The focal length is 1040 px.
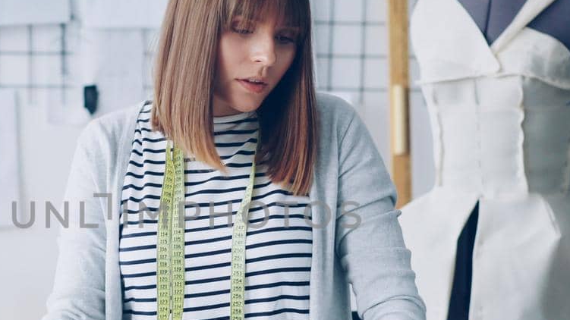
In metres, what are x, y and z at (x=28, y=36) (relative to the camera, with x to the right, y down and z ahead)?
(-0.64, -0.31, 2.57)

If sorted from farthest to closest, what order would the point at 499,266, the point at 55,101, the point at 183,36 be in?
the point at 55,101
the point at 499,266
the point at 183,36

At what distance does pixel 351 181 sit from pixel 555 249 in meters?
0.67

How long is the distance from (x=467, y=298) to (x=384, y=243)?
679 millimetres

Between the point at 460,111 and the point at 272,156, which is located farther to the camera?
the point at 460,111

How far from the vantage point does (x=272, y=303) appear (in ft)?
4.68

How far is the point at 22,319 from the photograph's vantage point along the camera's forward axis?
2609mm

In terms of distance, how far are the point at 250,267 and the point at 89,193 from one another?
0.25 meters

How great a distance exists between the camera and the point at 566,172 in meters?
2.07

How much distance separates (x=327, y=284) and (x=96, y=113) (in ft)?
4.32

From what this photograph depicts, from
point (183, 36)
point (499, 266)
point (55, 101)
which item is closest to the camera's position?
point (183, 36)

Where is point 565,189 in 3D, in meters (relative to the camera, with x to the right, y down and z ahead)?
(0.54, 0.06, 2.07)

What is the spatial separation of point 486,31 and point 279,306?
88cm

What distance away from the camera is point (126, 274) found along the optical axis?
1.43 metres

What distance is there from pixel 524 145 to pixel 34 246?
1270 mm

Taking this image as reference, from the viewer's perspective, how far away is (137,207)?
1453 mm

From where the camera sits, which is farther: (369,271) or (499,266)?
(499,266)

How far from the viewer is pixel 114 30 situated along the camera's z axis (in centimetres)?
259

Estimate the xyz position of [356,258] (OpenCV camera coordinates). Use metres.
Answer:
(0.10, 0.14, 1.46)

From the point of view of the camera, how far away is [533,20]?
6.66 feet

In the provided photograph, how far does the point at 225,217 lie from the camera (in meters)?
1.45

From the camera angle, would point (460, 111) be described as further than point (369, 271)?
Yes

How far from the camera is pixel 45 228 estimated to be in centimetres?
262
